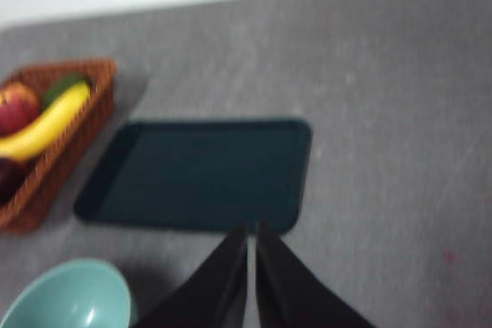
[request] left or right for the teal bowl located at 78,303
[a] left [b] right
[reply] a
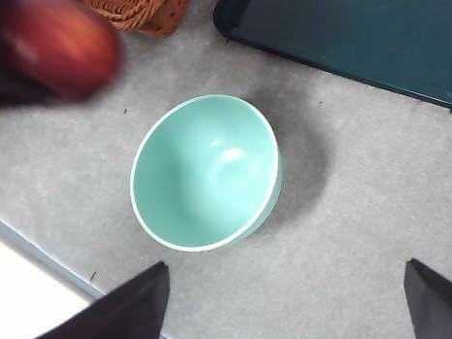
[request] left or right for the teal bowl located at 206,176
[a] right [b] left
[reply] b
